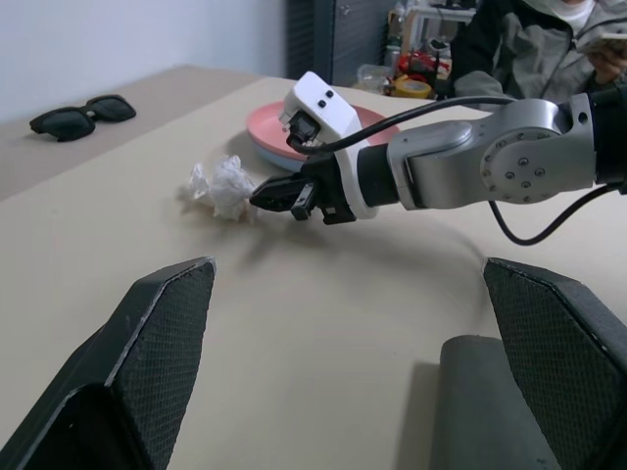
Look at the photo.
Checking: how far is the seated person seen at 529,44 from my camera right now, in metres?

The seated person seen at 529,44 sits about 0.940 m away.

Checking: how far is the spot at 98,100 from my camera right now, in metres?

The spot at 98,100 sits about 0.564 m away.

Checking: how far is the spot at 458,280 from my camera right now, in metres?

The spot at 458,280 sits about 0.309 m away.

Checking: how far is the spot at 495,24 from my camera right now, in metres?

The spot at 495,24 sits about 0.975 m away.

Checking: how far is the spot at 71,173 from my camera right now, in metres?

The spot at 71,173 sits about 0.429 m away.

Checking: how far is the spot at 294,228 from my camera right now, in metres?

The spot at 294,228 sits about 0.357 m away.

